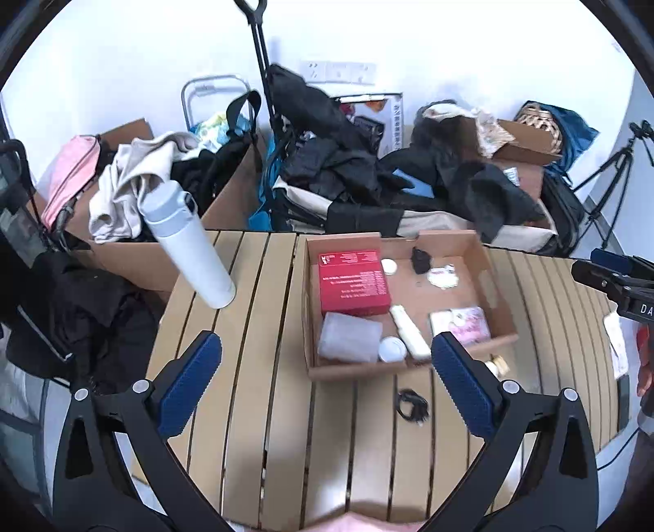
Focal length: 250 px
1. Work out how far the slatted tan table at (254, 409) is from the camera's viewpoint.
roughly 29.9 centimetres
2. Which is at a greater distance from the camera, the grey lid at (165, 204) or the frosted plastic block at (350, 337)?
the frosted plastic block
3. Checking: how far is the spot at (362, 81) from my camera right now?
roughly 67.5 centimetres
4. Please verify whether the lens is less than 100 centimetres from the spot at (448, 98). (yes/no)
yes
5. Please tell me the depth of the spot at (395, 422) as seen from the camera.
roughly 28.5 centimetres
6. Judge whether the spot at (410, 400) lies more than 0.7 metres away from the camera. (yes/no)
no
